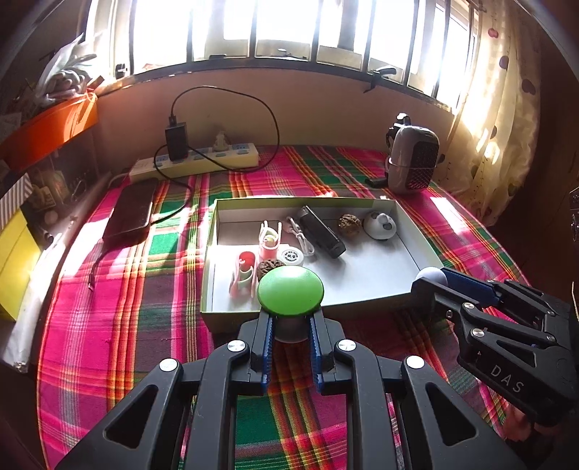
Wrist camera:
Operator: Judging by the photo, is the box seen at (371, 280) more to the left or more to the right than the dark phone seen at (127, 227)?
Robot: right
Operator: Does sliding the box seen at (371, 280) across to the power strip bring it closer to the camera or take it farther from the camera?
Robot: farther
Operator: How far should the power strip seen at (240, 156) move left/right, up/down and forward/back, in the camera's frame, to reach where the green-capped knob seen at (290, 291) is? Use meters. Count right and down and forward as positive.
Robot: (+0.091, +0.187, -0.272)
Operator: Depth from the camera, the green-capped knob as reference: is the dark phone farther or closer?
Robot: farther
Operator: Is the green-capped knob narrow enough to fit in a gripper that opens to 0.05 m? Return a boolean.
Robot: True
